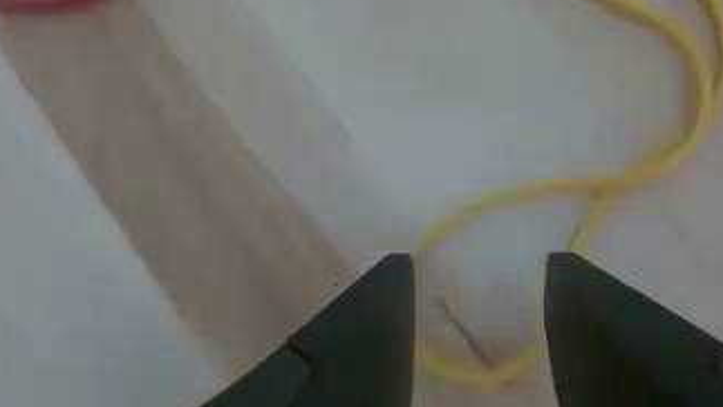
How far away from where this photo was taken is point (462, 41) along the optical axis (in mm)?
137

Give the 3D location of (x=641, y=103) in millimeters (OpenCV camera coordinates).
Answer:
(53, -19, 134)

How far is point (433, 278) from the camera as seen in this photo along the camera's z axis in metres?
0.132

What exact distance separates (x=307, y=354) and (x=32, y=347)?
7.9 cm

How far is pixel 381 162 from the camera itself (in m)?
0.135

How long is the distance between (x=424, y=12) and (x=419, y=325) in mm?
59

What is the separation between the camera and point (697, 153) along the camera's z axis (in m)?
0.133

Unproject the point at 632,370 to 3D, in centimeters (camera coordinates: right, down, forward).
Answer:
(2.8, 1.7, 7.4)

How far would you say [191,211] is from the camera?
0.135 m

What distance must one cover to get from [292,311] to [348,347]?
5.8 cm

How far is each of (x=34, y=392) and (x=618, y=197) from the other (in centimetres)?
10.9

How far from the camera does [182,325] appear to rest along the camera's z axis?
0.436 ft

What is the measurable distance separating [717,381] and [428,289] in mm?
68

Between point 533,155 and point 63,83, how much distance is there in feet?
0.290

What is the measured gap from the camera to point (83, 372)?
0.133m

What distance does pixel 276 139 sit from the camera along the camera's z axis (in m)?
0.136

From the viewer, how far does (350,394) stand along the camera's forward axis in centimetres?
6.6

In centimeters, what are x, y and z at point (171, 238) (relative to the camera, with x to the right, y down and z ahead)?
(-3.4, 0.6, 13.5)
